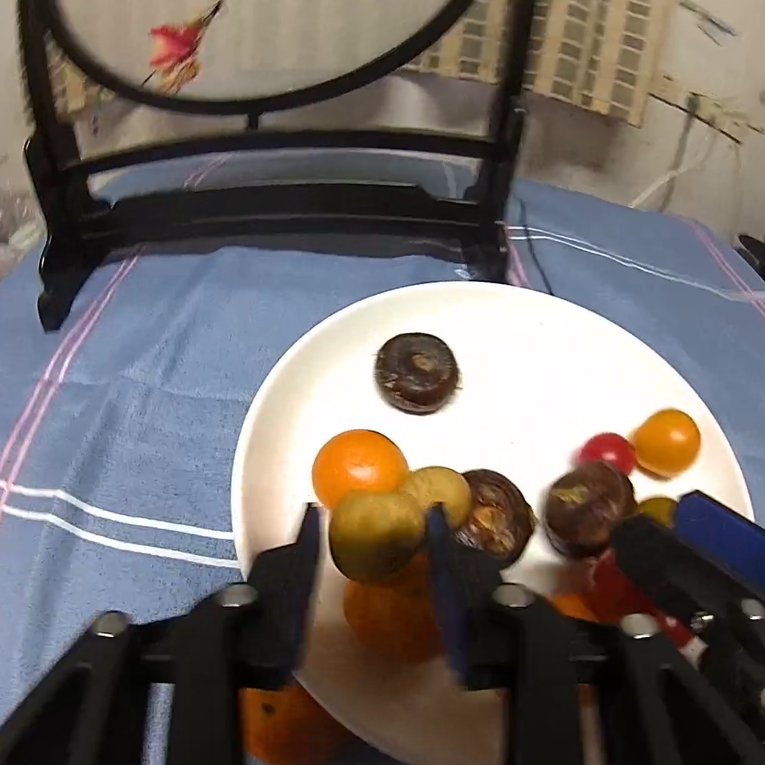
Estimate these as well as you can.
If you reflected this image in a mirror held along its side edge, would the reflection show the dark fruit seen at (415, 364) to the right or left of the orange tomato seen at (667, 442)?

right

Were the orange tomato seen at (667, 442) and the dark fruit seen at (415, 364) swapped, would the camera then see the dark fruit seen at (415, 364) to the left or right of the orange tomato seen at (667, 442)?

right

